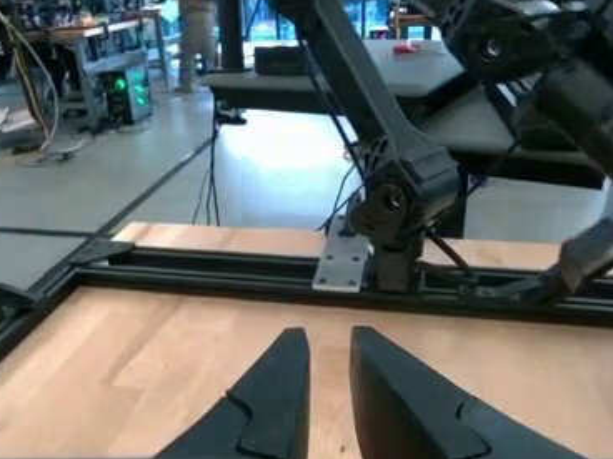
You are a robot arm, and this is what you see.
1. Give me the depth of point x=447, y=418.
0.068 meters.
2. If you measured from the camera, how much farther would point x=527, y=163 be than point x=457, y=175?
0.305 meters.
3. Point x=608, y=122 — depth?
0.362 meters.
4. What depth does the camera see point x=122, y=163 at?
3.725 meters.
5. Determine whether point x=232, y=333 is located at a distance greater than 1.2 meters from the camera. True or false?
False.
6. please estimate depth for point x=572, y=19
0.373 meters.
